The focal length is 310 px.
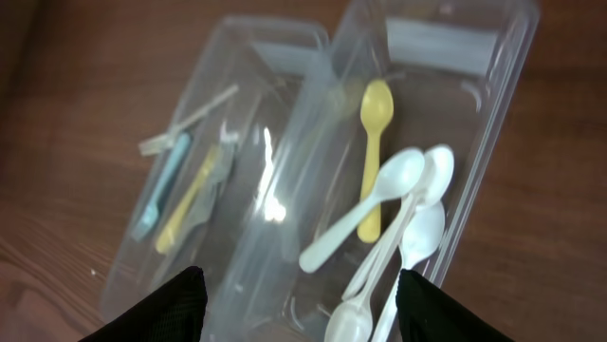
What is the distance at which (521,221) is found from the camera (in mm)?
249

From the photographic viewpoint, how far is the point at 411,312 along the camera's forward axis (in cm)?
8.3

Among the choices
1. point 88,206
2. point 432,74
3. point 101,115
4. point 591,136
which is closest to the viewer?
point 591,136

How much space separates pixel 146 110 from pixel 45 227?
10.85 inches

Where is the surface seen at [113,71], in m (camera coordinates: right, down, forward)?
(-0.332, -0.174, 0.541)

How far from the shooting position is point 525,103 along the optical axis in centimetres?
26.7

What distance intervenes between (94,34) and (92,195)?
33.3 cm

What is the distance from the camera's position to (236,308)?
13.31 inches

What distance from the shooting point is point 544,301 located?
0.232 metres

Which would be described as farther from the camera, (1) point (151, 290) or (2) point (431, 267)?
(1) point (151, 290)

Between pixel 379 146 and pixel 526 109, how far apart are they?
0.422 feet

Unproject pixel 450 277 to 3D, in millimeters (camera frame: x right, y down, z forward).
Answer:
(128, 92, 261)

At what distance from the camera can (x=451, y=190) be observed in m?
0.275

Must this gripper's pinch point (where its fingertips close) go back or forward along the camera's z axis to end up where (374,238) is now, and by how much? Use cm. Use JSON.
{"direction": "forward", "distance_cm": 19.2}

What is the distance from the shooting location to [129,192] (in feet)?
1.484

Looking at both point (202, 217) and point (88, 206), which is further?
point (88, 206)

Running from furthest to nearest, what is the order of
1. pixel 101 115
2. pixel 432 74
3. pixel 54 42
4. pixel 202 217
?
pixel 54 42 → pixel 101 115 → pixel 202 217 → pixel 432 74

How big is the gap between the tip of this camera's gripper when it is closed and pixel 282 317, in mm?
248

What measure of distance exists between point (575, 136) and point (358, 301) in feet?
0.742

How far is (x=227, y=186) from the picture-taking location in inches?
14.96

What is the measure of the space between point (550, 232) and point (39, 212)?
724 mm

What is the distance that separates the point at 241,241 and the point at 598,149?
338 mm

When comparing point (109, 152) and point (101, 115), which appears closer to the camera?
point (109, 152)

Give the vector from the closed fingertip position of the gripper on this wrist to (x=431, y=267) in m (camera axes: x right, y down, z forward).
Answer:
(0.112, 0.048, 0.168)

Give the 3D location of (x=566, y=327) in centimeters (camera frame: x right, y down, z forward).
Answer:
(19.6, 11.5, 22.4)

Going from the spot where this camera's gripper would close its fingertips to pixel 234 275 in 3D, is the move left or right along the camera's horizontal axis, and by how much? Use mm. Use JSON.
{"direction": "left", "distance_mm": 74}

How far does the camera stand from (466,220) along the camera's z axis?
0.870 ft
